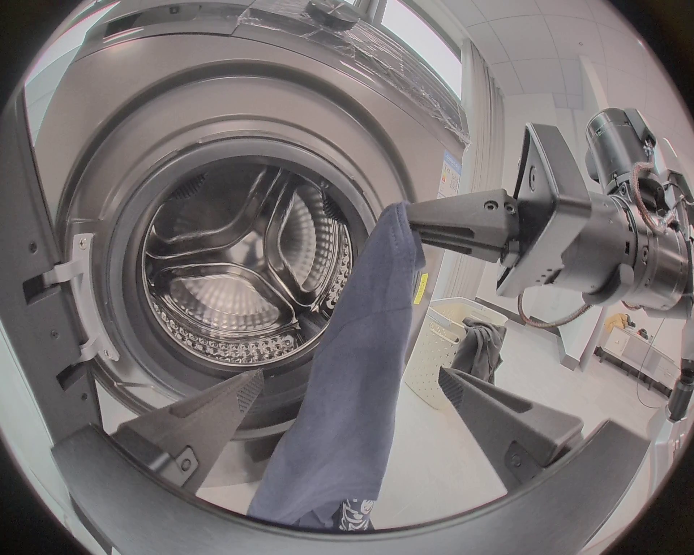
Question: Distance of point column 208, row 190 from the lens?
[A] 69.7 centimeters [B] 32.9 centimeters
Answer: B

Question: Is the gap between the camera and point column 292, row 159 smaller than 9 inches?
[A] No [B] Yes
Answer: B

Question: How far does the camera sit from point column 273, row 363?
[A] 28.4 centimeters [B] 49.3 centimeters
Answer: A

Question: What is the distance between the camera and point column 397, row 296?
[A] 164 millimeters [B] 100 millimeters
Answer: B

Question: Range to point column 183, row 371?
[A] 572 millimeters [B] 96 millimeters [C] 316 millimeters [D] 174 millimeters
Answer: D

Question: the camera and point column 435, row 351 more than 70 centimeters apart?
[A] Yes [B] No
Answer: B

